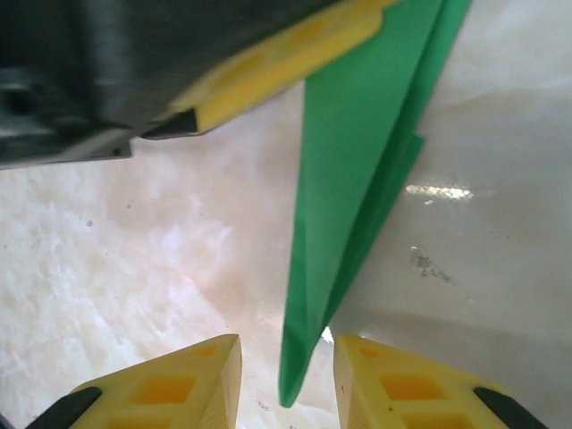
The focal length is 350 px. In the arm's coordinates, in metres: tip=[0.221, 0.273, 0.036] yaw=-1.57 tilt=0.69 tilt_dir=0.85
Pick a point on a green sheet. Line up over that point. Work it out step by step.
Green sheet: pixel (366, 100)
Where the gripper would land: (331, 323)
Gap right in the image ≈ 0.013 m
Gap up in the image ≈ 0.071 m
Image right, in the arm's axes = (cos(yaw), sin(yaw)) = (cos(-1.57), sin(-1.57)) = (0.001, -1.000)
Image up, in the arm's axes = (-sin(yaw), cos(yaw)) = (1.000, 0.001)
Move = gap right × image right + gap up × image up = 0.013 × (0.001, -1.000) + 0.071 × (1.000, 0.001) = (0.071, -0.013) m
Goal = tip + move = (0.221, 0.273) + (0.071, -0.013) = (0.292, 0.260) m
Length of the move = √(0.071² + (-0.013)²) = 0.072 m
Lined up before the move (within 0.02 m)? 0.072 ≥ 0.02, so no
